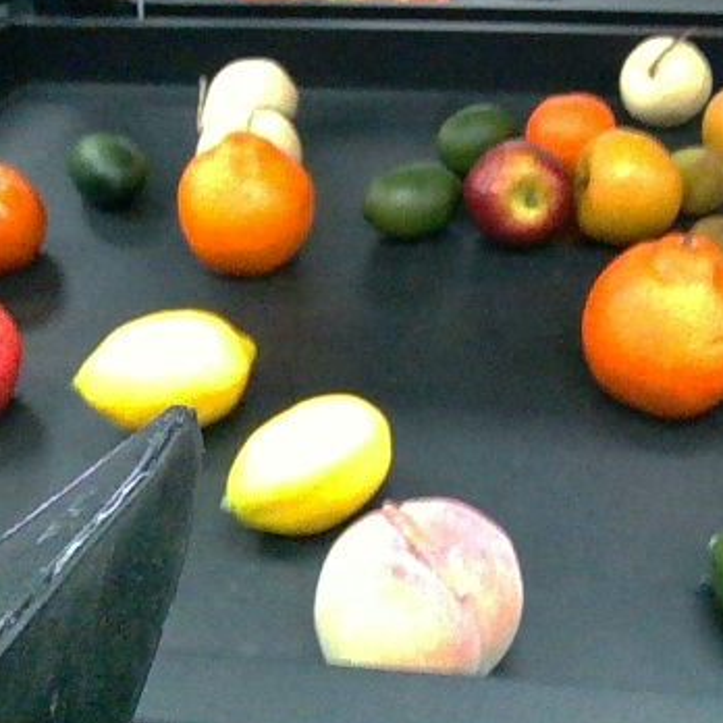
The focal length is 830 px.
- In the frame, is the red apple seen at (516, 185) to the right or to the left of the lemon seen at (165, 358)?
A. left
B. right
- B
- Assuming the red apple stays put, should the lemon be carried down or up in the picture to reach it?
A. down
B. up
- B
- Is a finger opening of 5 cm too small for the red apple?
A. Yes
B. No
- A
